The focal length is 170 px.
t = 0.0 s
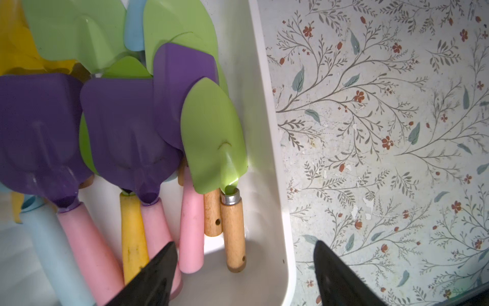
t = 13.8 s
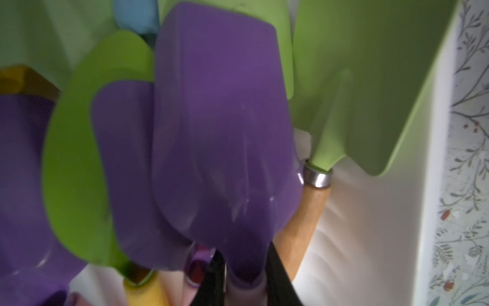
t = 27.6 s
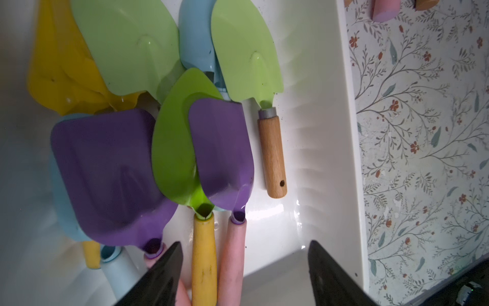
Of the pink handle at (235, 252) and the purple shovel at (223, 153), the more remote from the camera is the pink handle.
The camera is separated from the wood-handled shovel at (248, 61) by 15.3 cm.
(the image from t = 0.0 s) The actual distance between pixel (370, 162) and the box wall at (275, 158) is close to 18.2 cm.
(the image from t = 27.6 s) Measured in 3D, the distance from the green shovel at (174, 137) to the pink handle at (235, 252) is 10.6 cm.
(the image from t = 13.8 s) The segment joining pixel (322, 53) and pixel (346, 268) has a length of 11.6 cm.
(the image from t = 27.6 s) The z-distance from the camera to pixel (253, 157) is 18.6 cm.
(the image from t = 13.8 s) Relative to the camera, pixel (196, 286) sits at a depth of 9.5 cm.
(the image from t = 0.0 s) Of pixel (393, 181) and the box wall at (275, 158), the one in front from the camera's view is the box wall at (275, 158).
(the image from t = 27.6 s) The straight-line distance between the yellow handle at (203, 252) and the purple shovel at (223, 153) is 7.9 cm.
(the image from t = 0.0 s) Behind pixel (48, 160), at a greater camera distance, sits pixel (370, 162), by 11.0 cm.
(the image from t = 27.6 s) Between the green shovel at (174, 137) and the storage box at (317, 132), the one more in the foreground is the green shovel.
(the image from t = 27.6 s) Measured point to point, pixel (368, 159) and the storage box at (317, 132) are 12.7 cm apart.
